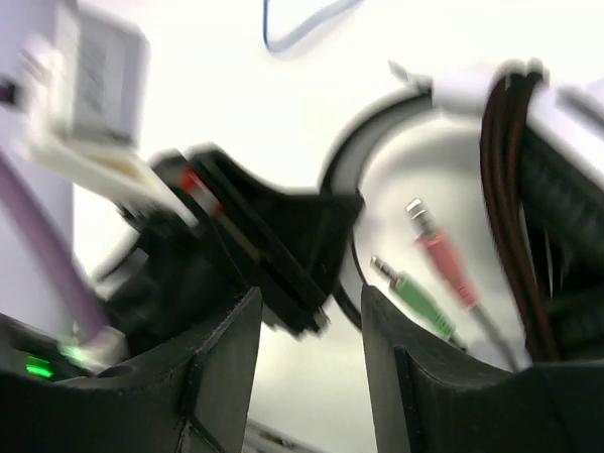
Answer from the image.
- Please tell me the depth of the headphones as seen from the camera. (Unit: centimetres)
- Its depth is about 15.0 centimeters.
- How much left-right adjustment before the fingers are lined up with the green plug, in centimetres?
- Approximately 6.1 centimeters to the right.
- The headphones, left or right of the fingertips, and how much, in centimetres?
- 9.6 centimeters to the right to line up with the headphones.
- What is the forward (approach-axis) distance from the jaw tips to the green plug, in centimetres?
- Approximately 7.4 centimeters.
